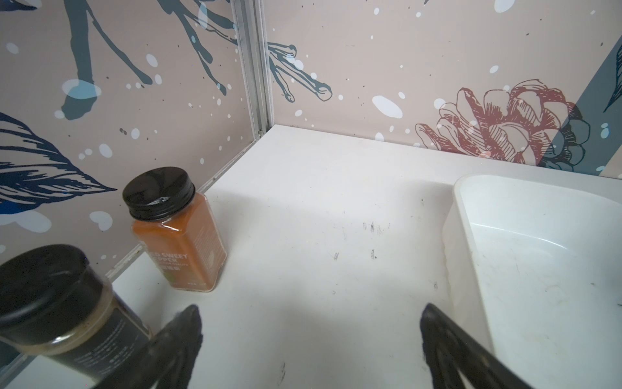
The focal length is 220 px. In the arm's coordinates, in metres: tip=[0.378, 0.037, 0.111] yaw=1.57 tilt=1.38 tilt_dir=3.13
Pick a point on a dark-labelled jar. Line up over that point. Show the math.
Dark-labelled jar: pixel (65, 319)
Spot straight below the gripper: (307, 384)
Gap right in the picture ≈ -0.120 m
Gap up in the picture ≈ 0.005 m
Picture right, in the arm's axes = (cos(yaw), sin(yaw)) = (cos(1.57), sin(1.57)) = (0.001, 1.000)
Picture up, in the arm's axes = (-sin(yaw), cos(yaw)) = (-1.000, 0.001)
Move = gap right × picture right + gap up × picture up = -0.120 × (0.001, 1.000) + 0.005 × (-1.000, 0.001) = (-0.005, -0.120) m
Goal = tip + move = (0.378, 0.037) + (-0.005, -0.120) = (0.373, -0.083) m
Distance to move = √((-0.005)² + (-0.120)²) = 0.120 m
Lined up before moving (within 0.02 m)? 0.120 ≥ 0.02, so no
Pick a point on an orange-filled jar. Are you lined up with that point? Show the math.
Orange-filled jar: pixel (173, 227)
Spot straight below the gripper: (307, 384)
Gap right in the picture ≈ -0.096 m
Gap up in the picture ≈ 0.064 m
Picture right, in the arm's axes = (cos(yaw), sin(yaw)) = (cos(1.57), sin(1.57)) = (0.001, 1.000)
Picture up, in the arm's axes = (-sin(yaw), cos(yaw)) = (-1.000, 0.001)
Move = gap right × picture right + gap up × picture up = -0.096 × (0.001, 1.000) + 0.064 × (-1.000, 0.001) = (-0.064, -0.096) m
Goal = tip + move = (0.378, 0.037) + (-0.064, -0.096) = (0.314, -0.059) m
Distance to move = √((-0.064)² + (-0.096)²) = 0.115 m
Lined up (within 0.02 m)? 0.115 ≥ 0.02, so no
